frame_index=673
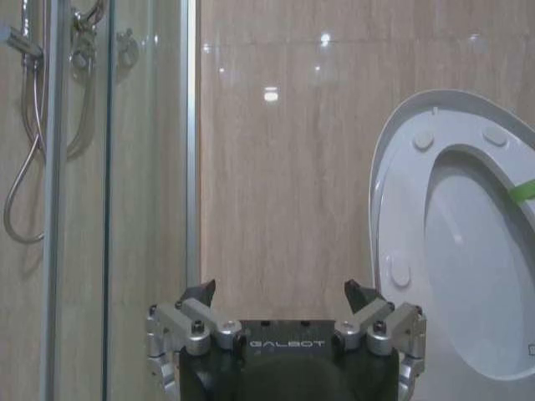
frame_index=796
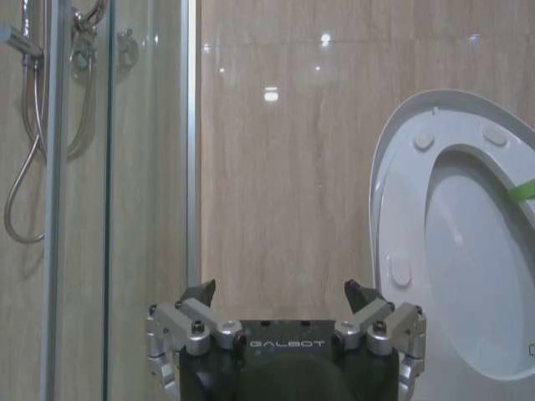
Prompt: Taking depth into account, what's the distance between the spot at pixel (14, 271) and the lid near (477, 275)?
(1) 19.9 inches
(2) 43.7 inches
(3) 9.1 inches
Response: 2

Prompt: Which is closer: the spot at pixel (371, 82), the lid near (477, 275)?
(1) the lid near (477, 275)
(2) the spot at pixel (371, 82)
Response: 1

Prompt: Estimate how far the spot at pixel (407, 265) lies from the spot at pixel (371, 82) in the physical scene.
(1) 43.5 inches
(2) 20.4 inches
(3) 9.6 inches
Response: 2

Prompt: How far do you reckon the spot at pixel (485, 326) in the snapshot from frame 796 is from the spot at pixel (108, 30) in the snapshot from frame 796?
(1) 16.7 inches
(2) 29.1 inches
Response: 2

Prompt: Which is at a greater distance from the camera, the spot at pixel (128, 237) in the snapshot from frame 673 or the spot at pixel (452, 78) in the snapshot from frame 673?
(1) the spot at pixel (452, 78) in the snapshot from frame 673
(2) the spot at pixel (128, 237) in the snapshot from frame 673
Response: 1

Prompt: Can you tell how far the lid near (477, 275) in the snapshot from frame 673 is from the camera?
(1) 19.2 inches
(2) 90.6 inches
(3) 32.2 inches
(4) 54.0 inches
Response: 1

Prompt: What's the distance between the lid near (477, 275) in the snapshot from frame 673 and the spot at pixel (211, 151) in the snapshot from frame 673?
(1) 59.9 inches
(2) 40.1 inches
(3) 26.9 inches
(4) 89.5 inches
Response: 3

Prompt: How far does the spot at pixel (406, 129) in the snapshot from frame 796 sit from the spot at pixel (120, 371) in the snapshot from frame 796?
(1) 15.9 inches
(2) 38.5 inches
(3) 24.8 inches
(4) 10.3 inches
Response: 3

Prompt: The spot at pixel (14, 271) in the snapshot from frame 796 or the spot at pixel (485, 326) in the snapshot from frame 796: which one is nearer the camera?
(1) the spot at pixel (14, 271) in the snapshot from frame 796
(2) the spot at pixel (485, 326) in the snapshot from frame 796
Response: 2

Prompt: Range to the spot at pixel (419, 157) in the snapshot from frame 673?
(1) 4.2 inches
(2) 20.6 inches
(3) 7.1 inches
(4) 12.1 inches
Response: 2

